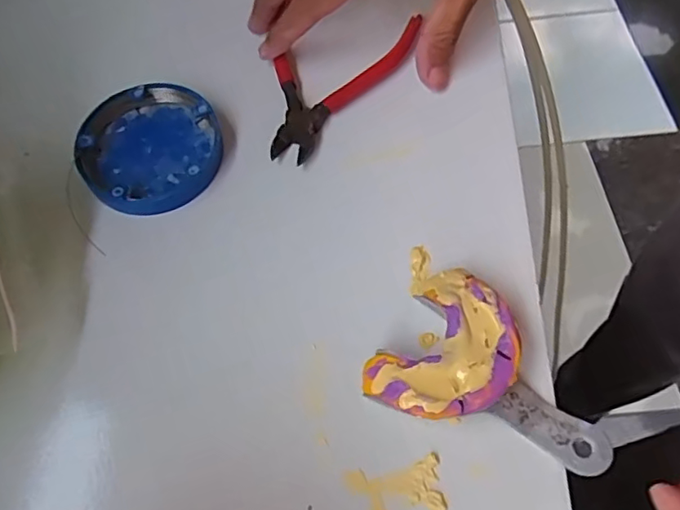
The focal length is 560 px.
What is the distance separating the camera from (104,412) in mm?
286

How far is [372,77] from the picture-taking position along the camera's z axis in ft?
1.06

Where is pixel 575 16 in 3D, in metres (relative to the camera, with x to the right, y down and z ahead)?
(0.579, -0.593, 1.474)

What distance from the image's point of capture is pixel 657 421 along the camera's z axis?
1019 mm

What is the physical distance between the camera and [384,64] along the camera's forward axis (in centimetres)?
32.5

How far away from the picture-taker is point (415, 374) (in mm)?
234

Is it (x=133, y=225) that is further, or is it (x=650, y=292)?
(x=650, y=292)

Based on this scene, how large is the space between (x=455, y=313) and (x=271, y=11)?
207 mm

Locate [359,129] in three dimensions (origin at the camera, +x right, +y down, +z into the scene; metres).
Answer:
(0.010, -0.069, 0.314)

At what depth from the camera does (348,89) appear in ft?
1.05

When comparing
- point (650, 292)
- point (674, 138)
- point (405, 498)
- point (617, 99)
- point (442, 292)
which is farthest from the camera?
point (617, 99)

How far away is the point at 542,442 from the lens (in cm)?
24.0

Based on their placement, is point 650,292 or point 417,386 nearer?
point 417,386

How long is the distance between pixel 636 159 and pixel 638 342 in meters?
0.59

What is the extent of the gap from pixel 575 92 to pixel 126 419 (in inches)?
60.89

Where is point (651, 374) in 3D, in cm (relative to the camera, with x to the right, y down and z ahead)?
(43.7, 17.1, 84.2)

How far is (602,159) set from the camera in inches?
50.77

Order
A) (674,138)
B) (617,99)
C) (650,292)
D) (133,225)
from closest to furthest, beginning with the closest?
1. (133,225)
2. (650,292)
3. (674,138)
4. (617,99)

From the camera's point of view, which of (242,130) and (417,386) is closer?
(417,386)

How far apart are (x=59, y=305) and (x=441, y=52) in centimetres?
23.6

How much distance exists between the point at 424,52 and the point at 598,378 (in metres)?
0.74

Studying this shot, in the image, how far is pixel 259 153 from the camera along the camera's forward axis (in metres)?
0.30

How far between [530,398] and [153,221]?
0.659 feet
